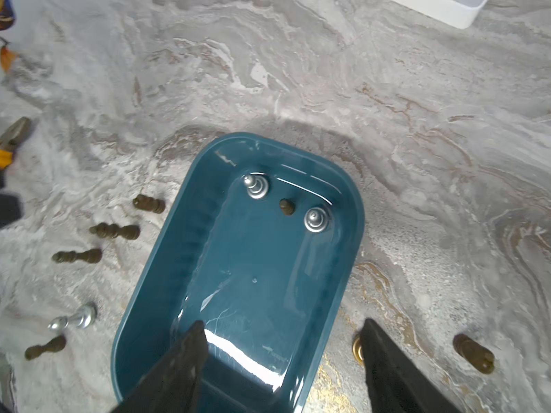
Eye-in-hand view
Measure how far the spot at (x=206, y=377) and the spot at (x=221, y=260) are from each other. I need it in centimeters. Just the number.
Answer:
10.9
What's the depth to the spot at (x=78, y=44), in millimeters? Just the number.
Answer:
380
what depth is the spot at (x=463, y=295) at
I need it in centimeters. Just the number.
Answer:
20.6
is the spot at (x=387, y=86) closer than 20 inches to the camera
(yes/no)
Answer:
Yes
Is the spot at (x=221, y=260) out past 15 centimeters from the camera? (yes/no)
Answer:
Yes
